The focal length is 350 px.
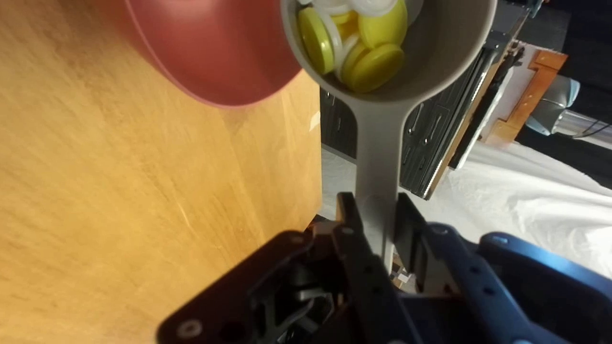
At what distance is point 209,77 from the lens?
0.648 ft

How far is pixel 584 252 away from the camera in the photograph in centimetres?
181.6

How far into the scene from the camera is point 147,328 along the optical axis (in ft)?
1.130

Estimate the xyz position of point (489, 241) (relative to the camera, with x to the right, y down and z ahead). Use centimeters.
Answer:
(6.2, 2.3, 11.9)

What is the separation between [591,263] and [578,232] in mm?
182

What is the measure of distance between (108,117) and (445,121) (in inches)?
48.58

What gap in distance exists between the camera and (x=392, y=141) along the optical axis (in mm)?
148

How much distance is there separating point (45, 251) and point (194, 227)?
13.5cm

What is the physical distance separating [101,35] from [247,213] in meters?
0.266

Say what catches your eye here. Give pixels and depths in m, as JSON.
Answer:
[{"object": "grey measuring cup", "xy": [447, 50], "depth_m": 0.155}, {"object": "bowl", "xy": [224, 59], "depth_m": 0.218}]

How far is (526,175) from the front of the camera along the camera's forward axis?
2.113m

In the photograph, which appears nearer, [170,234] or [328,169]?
[170,234]

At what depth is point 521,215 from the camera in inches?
75.63

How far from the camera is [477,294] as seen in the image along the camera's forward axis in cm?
8.7

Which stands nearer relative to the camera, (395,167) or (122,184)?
(395,167)

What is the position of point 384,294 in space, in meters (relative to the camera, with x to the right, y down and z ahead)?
(0.019, 0.030, 0.087)

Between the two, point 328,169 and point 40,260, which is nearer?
point 40,260

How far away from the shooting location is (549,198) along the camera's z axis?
2.020 metres
